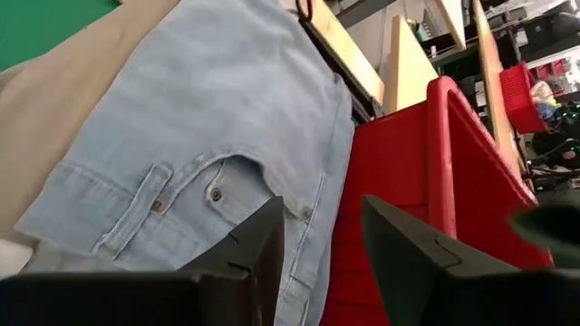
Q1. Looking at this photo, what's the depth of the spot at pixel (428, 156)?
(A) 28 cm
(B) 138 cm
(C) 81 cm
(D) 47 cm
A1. (A)

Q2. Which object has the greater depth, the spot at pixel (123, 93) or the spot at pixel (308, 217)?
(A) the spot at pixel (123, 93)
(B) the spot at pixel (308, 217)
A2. (B)

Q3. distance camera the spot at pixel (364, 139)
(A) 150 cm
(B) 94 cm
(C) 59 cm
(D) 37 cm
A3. (D)

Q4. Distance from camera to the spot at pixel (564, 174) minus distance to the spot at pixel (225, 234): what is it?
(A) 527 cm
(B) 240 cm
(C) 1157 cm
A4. (B)

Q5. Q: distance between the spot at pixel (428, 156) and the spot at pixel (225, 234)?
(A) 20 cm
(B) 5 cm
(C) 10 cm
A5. (A)

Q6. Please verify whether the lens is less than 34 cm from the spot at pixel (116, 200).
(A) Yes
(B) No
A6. (A)

